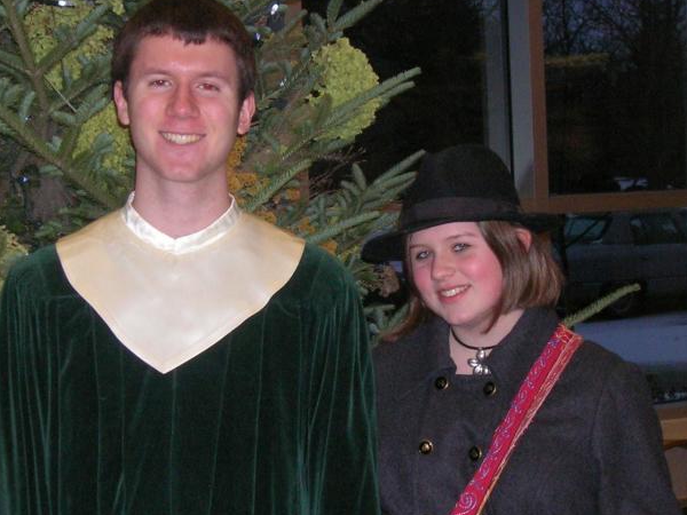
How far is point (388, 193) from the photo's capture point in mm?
2220

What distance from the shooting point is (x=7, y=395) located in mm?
1530

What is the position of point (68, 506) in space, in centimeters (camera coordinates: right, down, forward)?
(-35, 32, 150)

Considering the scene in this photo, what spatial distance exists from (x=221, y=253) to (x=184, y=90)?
0.75 ft

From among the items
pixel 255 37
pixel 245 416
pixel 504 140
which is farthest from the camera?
pixel 504 140

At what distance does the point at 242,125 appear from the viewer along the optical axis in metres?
1.66

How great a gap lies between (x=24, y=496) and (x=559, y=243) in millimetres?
4665

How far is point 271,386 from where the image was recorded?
157 cm

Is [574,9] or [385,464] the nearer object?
[385,464]

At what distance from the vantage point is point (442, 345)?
6.26 feet

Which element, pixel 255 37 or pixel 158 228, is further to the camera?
pixel 255 37

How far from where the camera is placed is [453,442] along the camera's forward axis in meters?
1.83

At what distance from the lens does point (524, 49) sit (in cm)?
566

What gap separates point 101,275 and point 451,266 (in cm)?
55

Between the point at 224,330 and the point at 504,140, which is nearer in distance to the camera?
the point at 224,330

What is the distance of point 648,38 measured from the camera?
6.25 meters

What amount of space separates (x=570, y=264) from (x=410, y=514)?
436 cm

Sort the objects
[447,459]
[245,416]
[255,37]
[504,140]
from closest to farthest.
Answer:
1. [245,416]
2. [447,459]
3. [255,37]
4. [504,140]

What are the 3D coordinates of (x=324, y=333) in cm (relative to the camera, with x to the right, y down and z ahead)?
(-3, 10, 161)

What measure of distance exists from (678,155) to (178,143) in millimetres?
5282

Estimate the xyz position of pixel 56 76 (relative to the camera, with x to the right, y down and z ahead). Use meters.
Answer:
(-0.46, -0.29, 1.88)

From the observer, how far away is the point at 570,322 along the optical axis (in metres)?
2.16

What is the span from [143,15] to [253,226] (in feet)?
1.06
